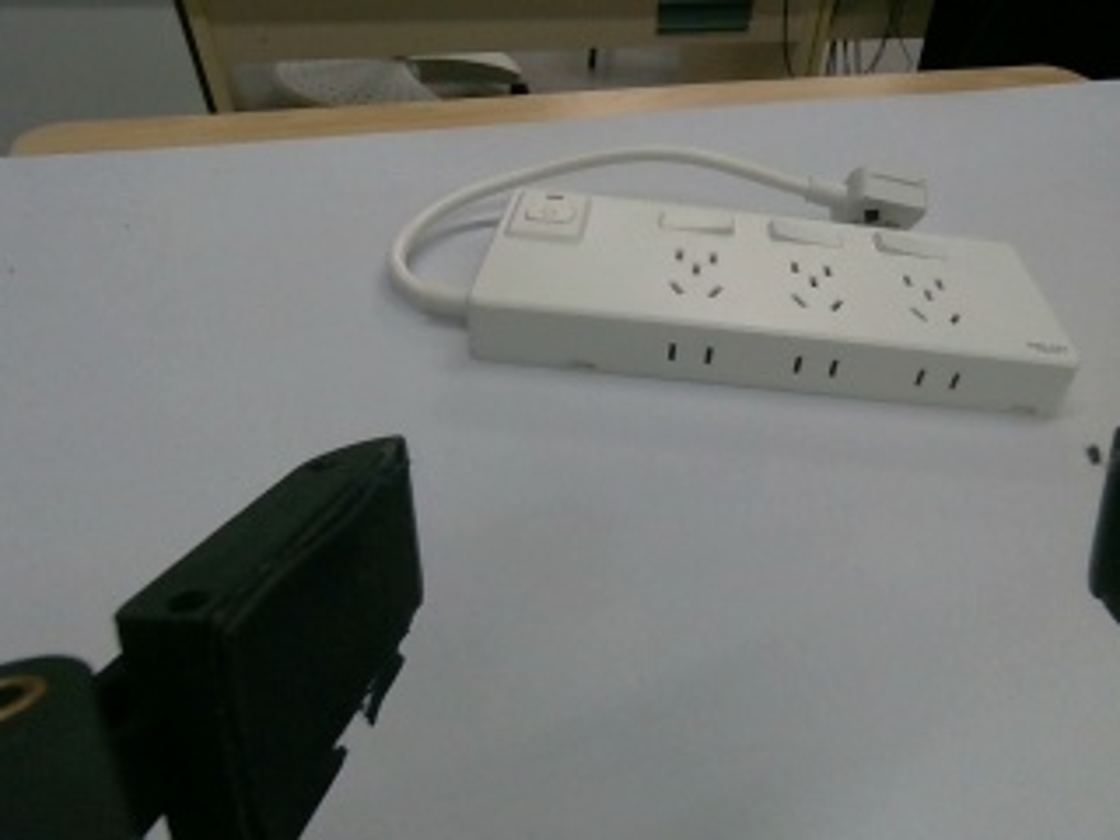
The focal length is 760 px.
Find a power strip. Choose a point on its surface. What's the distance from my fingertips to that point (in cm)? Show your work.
Where the fingertips would meet: pixel (741, 470), depth: about 11.4 cm
Power strip: pixel (628, 288), depth: about 26.7 cm
Forward = object depth - fingertip depth = 26.7 - 11.4 = 15.3 cm
Right of the fingertips: about -2.7 cm
Down from the fingertips: about -5.4 cm
Straight-line distance = sqrt(forward^2 + right^2 + down^2) = sqrt(15.3^2 + (-2.7)^2 + (-5.4)^2) = 16.4 cm
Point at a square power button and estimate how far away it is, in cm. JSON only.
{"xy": [547, 218], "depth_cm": 29.2}
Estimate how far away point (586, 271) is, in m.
0.273
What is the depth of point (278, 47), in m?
1.266
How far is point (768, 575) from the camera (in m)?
0.212
